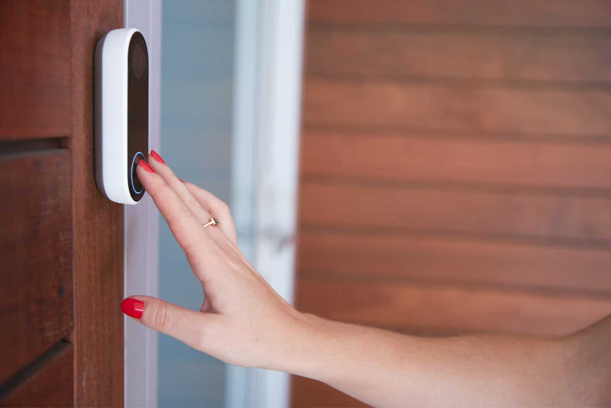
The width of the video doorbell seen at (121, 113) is 4 cm.
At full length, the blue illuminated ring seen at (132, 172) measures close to 3 cm.
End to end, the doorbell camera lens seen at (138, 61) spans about 3 cm.
